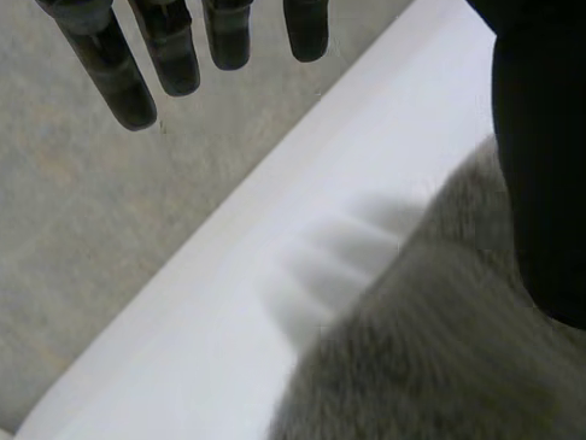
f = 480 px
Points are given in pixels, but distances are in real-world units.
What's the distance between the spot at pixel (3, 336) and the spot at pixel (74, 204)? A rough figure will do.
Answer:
16 centimetres
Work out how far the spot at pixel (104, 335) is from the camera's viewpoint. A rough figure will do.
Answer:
53 centimetres
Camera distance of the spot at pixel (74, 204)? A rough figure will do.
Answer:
51 centimetres
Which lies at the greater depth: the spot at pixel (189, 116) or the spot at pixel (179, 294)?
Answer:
the spot at pixel (189, 116)
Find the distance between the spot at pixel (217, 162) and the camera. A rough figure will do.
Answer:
55 centimetres
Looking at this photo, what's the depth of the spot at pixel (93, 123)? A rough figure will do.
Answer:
50 centimetres
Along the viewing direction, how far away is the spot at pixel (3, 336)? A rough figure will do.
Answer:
52 centimetres
